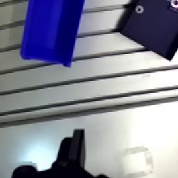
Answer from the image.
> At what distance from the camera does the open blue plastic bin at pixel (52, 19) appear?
53.3 cm
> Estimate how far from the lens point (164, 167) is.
64.5 cm
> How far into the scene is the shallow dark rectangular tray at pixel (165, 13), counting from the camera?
52.9 cm
